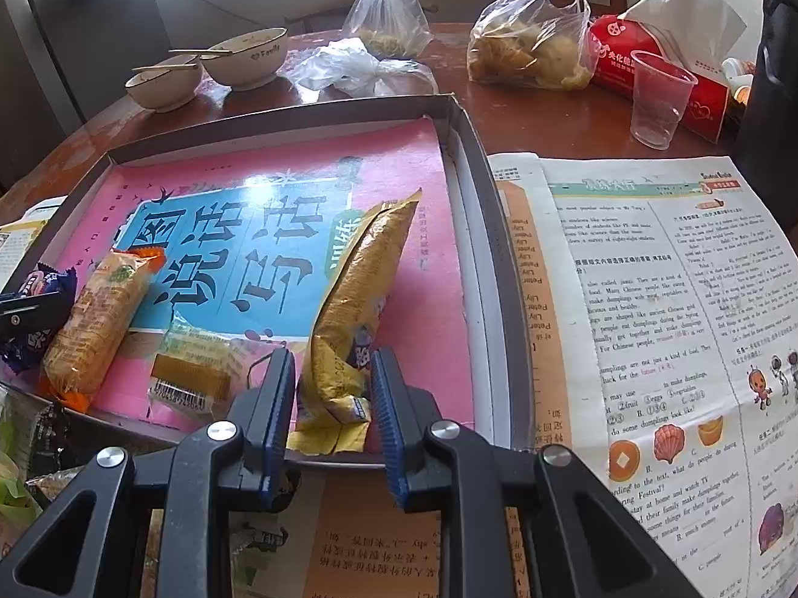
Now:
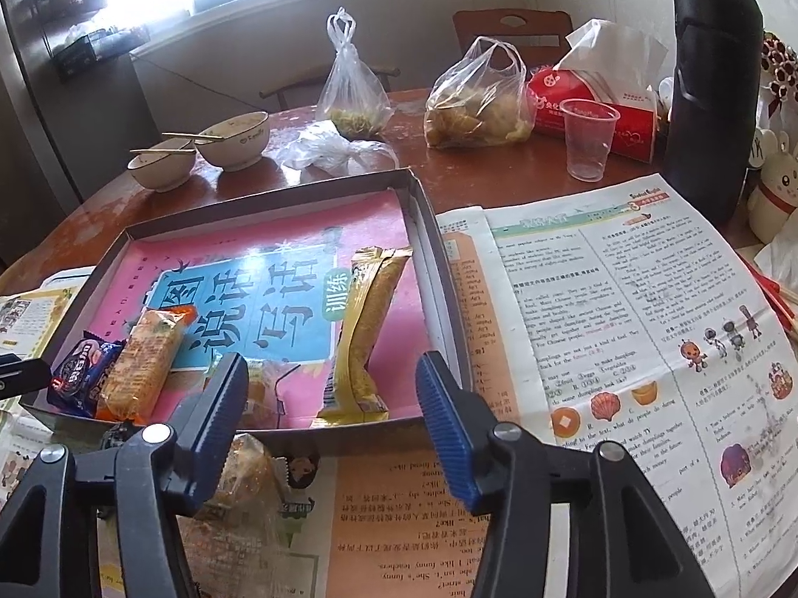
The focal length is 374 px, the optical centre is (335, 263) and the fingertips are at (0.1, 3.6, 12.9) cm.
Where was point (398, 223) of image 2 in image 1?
[434, 160]
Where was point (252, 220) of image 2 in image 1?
[253, 144]
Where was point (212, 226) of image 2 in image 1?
[206, 149]
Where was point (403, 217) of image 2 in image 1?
[441, 154]
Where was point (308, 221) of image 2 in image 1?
[321, 149]
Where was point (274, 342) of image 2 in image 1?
[258, 304]
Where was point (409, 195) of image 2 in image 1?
[450, 127]
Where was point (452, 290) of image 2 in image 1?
[508, 256]
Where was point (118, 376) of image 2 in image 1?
[64, 338]
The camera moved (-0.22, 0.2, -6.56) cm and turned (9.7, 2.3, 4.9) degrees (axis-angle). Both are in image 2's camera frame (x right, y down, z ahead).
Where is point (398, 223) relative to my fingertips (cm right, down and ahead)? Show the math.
Same point in image 1: (434, 160)
Lens distortion: too large to triangulate
Estimated depth ≈ 29.3 cm
Right of the camera ≈ 5.1 cm
Down from the camera ≈ -3.1 cm
Offset = (right, down, depth) - fingertips = (5.1, -3.1, 29.3) - (0.1, 3.6, 12.9) = (5.0, -6.7, 16.4) cm
Between the fingers? no
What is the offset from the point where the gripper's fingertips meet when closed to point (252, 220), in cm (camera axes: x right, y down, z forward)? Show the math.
Same point in image 1: (253, 144)
Lens distortion: too large to triangulate
Estimated depth ≈ 35.1 cm
Right of the camera = (x - centre x) × depth / focal length = (252 - 335) × 35.1 / 374 = -7.8 cm
Down from the camera = (y - centre y) × depth / focal length = (220 - 263) × 35.1 / 374 = -4.0 cm
Offset = (right, down, depth) - fingertips = (-7.8, -4.0, 35.1) - (0.1, 3.6, 12.9) = (-7.9, -7.6, 22.2) cm
Between the fingers? no
